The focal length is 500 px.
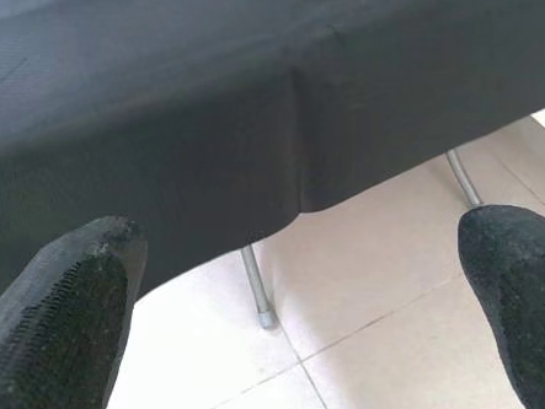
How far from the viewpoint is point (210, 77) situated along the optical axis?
0.27m

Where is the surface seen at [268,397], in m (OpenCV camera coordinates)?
(-0.006, 0.319, 0.844)

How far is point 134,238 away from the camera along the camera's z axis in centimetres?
9.5

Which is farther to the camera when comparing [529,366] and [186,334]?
[186,334]

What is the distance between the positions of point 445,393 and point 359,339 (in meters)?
0.16

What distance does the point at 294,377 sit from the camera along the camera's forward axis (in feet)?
2.82

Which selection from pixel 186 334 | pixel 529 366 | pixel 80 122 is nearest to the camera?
pixel 529 366

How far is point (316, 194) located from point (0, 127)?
222 mm

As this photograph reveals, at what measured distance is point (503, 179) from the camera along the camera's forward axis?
1.04 meters

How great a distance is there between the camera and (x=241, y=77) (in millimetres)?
276

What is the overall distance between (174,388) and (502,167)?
787 mm

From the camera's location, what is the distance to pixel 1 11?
29.6 centimetres

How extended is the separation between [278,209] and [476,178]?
802 mm

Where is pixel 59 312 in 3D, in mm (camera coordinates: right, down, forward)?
(-29, 15, 70)

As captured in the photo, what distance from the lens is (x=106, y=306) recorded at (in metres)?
0.08

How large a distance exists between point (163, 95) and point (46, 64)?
6.9 cm

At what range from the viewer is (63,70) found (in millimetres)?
266

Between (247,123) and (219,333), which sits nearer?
(247,123)

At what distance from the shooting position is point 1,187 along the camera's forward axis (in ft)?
0.84

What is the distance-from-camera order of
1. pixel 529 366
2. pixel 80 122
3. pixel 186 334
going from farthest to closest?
1. pixel 186 334
2. pixel 80 122
3. pixel 529 366

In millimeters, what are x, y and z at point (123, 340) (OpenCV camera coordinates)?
(-27, 24, 90)

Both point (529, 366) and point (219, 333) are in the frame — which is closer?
point (529, 366)

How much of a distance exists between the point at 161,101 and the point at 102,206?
0.244ft
